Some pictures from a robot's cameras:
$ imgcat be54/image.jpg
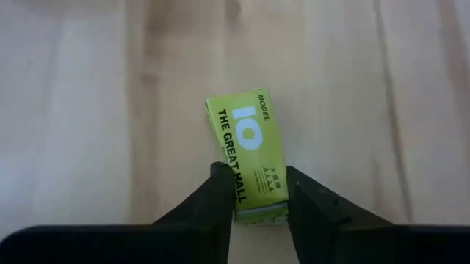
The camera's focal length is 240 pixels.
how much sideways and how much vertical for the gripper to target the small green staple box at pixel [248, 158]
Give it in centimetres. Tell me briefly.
Approximately 0.5 centimetres left and 1.2 centimetres up.

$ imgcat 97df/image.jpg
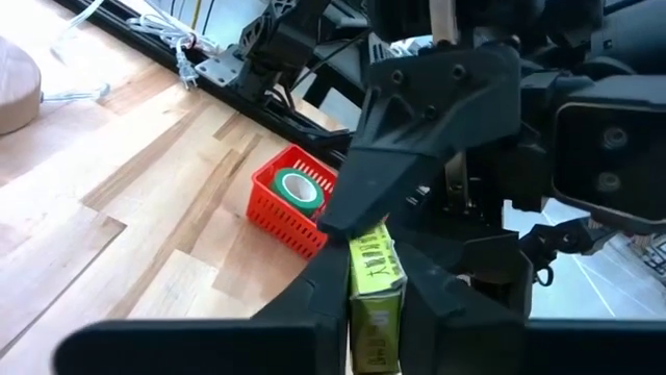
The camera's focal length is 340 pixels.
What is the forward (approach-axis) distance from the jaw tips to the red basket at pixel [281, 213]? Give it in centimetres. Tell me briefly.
That'd be 24.2 centimetres.

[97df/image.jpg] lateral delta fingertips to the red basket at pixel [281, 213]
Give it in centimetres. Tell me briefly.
7.1 centimetres left, roughly.

